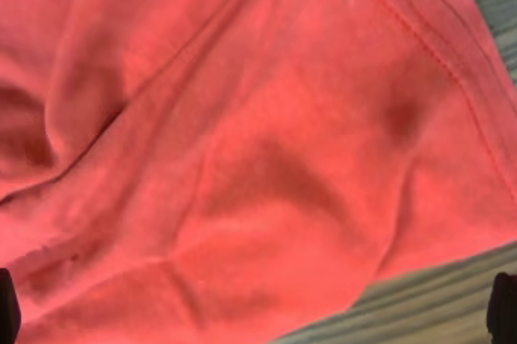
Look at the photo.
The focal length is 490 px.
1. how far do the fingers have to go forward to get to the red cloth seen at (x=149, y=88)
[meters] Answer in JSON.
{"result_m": 0.096}
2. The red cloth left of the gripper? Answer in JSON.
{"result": true}
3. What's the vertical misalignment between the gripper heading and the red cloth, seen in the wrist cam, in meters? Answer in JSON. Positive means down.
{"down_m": -0.005}
